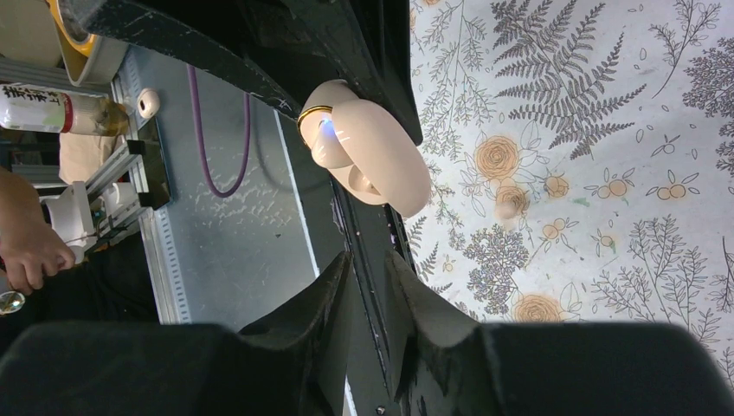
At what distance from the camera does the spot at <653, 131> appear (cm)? 28 cm
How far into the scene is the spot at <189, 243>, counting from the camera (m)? 0.66 m
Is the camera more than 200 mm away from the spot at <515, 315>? yes
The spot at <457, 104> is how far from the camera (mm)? 360 mm
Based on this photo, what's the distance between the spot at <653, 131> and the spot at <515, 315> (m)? 0.19 m
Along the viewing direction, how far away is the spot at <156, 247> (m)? 0.73 m
